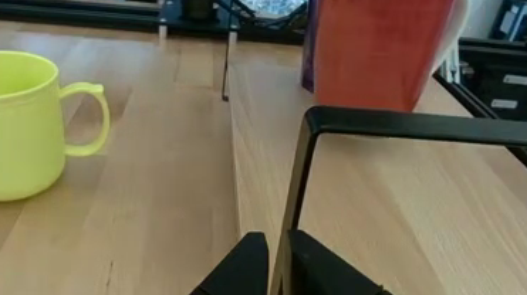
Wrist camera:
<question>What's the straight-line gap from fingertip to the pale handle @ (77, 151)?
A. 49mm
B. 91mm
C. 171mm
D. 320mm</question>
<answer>D</answer>
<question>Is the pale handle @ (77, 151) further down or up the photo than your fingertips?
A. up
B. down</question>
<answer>A</answer>
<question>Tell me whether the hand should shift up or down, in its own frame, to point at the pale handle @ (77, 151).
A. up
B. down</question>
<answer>B</answer>
